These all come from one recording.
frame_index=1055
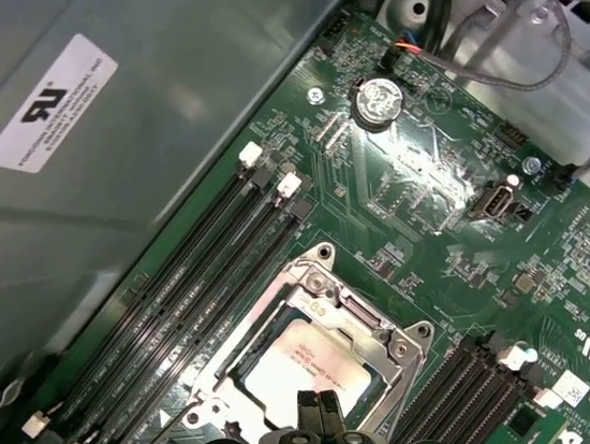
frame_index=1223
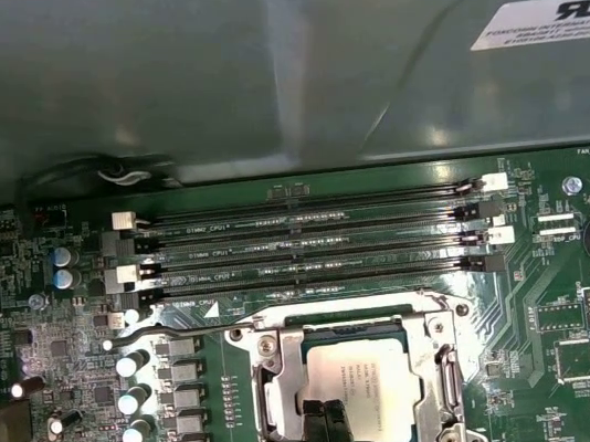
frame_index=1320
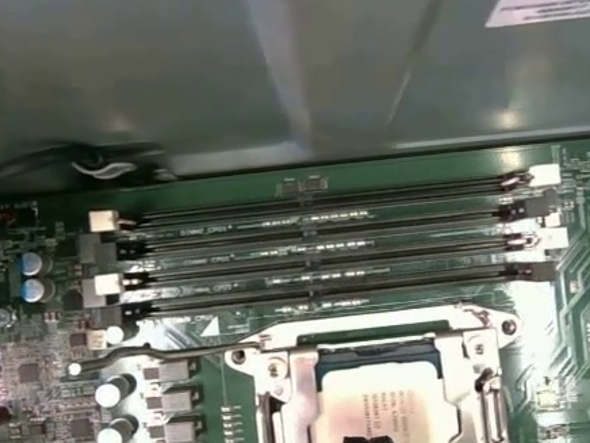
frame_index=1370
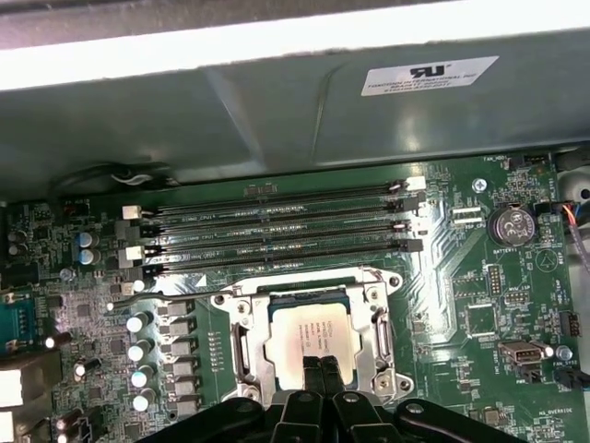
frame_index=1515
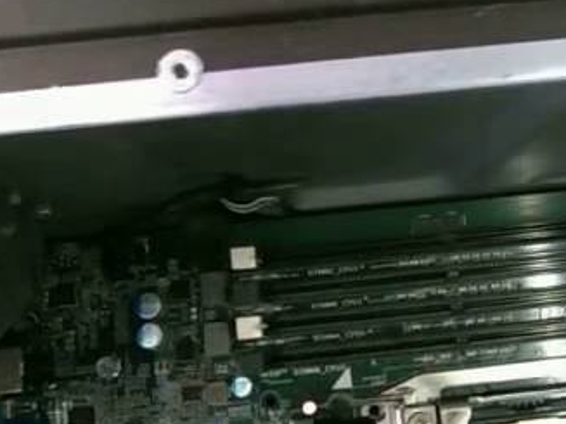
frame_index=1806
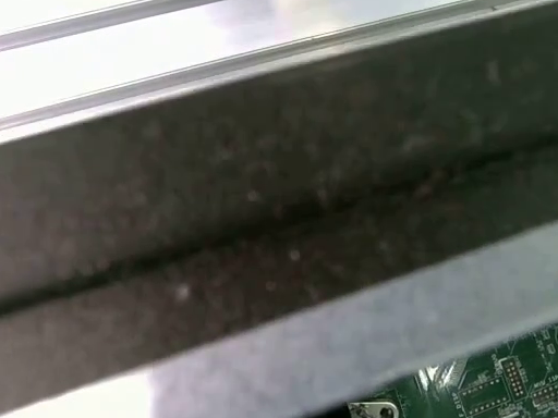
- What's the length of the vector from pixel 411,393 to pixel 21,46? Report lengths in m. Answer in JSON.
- {"answer_m": 0.231}
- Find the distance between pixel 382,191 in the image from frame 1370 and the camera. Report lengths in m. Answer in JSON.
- {"answer_m": 0.194}
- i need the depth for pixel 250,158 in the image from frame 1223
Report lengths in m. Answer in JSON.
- {"answer_m": 0.167}
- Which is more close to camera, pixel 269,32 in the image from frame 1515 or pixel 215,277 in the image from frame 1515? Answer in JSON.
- {"answer": "pixel 269,32 in the image from frame 1515"}
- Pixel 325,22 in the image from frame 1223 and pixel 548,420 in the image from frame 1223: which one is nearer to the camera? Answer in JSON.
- {"answer": "pixel 325,22 in the image from frame 1223"}
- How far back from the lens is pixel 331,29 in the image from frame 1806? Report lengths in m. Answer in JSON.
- {"answer_m": 0.217}
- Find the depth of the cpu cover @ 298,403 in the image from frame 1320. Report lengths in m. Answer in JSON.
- {"answer_m": 0.176}
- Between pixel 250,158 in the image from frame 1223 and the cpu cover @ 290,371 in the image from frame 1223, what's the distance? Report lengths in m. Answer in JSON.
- {"answer_m": 0.085}
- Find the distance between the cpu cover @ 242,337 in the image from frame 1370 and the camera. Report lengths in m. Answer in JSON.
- {"answer_m": 0.191}
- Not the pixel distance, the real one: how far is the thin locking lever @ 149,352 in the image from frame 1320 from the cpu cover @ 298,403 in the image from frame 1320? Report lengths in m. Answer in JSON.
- {"answer_m": 0.055}
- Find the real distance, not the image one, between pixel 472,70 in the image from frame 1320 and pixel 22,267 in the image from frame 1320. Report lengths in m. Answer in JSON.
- {"answer_m": 0.158}
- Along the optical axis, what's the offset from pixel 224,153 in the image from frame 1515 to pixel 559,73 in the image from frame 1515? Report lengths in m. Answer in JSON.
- {"answer_m": -0.080}
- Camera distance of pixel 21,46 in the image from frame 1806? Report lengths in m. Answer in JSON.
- {"answer_m": 0.205}
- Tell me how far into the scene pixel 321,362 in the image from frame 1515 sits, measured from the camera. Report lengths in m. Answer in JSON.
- {"answer_m": 0.217}
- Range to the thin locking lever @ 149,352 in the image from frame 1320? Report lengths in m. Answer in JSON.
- {"answer_m": 0.187}
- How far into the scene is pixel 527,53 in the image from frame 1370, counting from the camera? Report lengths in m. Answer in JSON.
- {"answer_m": 0.084}
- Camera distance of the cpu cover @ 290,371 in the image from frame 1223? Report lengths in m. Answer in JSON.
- {"answer_m": 0.170}
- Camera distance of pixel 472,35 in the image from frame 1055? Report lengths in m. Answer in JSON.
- {"answer_m": 0.210}
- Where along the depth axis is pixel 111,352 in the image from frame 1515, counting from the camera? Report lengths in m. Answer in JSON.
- {"answer_m": 0.219}
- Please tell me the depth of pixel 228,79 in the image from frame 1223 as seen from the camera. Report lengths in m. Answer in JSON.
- {"answer_m": 0.097}
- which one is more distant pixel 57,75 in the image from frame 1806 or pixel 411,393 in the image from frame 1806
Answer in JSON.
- {"answer": "pixel 57,75 in the image from frame 1806"}
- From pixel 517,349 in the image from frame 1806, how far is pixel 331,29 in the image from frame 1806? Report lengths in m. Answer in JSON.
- {"answer_m": 0.170}
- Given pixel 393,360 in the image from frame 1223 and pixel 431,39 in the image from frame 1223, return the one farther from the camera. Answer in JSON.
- {"answer": "pixel 393,360 in the image from frame 1223"}
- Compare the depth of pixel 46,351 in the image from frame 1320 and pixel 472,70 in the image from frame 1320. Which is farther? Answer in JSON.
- {"answer": "pixel 46,351 in the image from frame 1320"}
